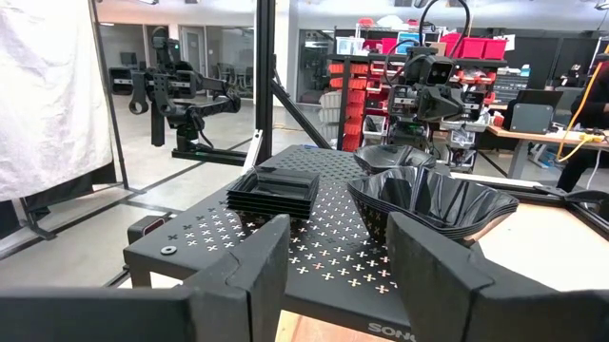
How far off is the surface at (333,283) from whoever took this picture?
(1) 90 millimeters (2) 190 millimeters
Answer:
(2) 190 millimeters
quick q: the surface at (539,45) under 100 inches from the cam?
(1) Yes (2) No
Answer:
(2) No
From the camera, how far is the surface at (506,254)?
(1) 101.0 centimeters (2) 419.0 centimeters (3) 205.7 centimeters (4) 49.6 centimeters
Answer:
(4) 49.6 centimeters
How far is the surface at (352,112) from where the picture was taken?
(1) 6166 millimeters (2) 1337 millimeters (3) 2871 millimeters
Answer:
(3) 2871 millimeters
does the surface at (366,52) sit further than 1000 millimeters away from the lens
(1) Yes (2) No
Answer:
(1) Yes
